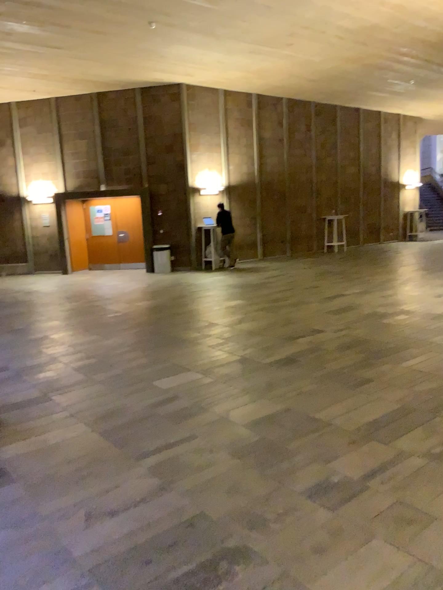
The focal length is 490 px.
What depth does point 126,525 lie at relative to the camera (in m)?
2.29

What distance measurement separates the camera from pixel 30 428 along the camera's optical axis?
3434 millimetres

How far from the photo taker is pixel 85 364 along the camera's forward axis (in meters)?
4.88

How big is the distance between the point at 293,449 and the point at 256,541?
34.2 inches

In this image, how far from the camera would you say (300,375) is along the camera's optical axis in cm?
424

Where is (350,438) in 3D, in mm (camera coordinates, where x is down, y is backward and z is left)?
(927, -3047, -807)

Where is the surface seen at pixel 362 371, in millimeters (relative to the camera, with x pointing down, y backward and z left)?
(717, -4266, -1230)

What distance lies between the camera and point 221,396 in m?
3.86

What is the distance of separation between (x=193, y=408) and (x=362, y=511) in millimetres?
1603

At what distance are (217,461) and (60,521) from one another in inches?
35.8

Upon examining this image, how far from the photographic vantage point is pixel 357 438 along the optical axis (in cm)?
304

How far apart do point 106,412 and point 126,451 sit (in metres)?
0.69

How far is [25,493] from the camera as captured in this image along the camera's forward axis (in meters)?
2.60

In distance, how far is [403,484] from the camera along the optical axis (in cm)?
251

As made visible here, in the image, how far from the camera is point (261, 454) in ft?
9.53

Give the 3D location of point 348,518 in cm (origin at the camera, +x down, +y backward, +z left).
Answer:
(106, -227, -59)
